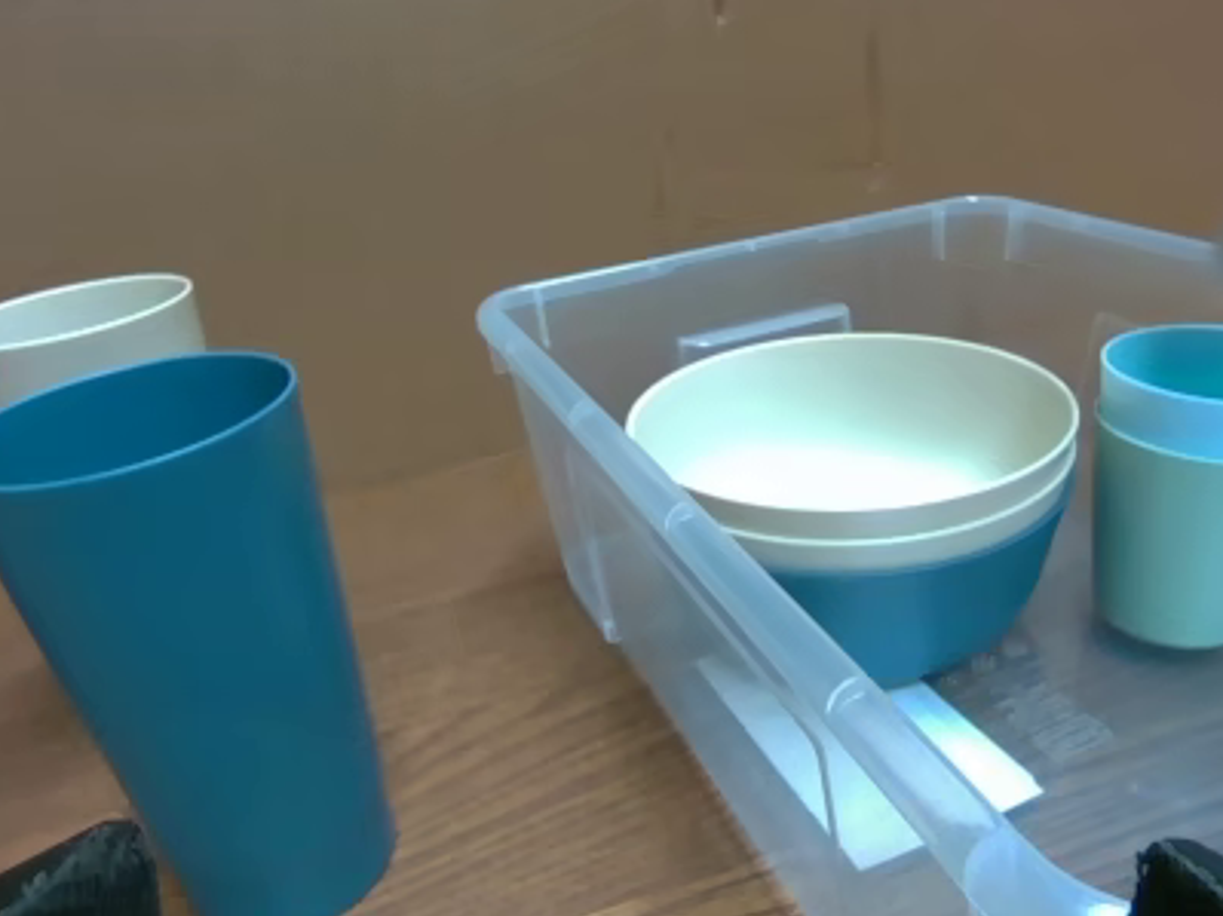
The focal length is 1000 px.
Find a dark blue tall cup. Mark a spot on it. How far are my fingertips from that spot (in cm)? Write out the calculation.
Where the fingertips would meet: at (641, 873), depth ≈ 9.5 cm
Dark blue tall cup: at (133, 488), depth ≈ 23.0 cm
Forward = object depth − fingertip depth = 23.0 − 9.5 = 13.5 cm
Right of the fingertips ≈ -11.9 cm
Down from the fingertips ≈ -4.1 cm
Straight-line distance = √(forward² + right² + down²) = √(13.5² + (-11.9)² + (-4.1)²) = 18.5 cm
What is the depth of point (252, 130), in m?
0.506
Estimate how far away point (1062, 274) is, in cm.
46.3
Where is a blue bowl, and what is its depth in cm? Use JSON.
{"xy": [908, 620], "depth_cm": 34.0}
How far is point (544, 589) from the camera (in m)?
0.480
